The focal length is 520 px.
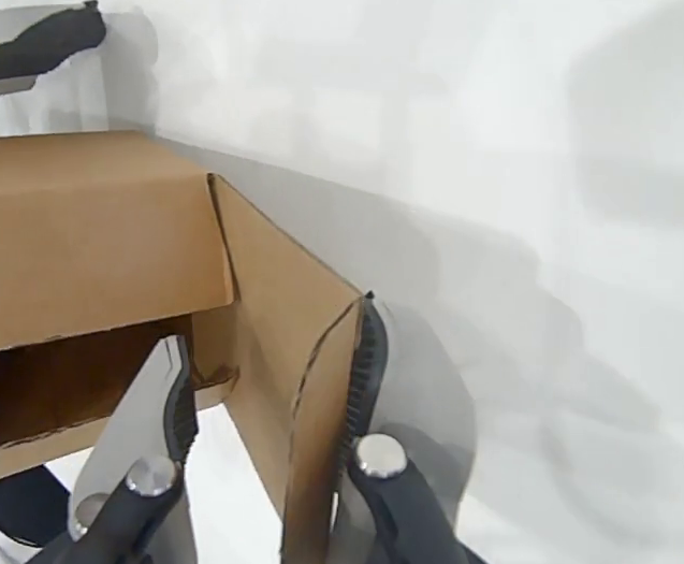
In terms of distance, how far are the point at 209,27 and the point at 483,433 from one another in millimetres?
152

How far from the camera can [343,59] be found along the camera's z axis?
14.4 centimetres

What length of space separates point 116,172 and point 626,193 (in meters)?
0.131

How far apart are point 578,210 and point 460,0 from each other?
2.15 inches

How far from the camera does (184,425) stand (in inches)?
4.31

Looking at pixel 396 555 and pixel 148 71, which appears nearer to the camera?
pixel 396 555

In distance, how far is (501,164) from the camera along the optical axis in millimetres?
130

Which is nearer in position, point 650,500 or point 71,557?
point 71,557

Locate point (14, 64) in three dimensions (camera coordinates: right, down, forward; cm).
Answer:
(-11.5, -7.7, 17.1)

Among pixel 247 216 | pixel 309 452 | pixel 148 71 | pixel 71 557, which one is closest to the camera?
pixel 71 557

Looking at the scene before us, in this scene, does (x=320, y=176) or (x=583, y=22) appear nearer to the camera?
(x=583, y=22)

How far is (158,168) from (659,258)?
0.441 feet

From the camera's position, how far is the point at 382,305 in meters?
0.160

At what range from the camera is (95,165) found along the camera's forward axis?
0.149 meters

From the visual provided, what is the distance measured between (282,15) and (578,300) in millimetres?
111

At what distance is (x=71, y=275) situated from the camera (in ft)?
0.440

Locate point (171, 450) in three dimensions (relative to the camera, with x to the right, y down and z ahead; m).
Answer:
(-0.034, 0.033, 0.094)

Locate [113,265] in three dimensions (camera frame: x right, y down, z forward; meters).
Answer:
(-0.066, -0.005, 0.141)

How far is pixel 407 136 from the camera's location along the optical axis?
141 millimetres

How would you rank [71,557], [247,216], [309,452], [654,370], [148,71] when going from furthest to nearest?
[148,71] → [247,216] → [654,370] → [309,452] → [71,557]

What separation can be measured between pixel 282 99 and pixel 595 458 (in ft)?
0.442

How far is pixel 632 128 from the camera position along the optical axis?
0.113 metres

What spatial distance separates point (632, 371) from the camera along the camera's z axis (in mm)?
126
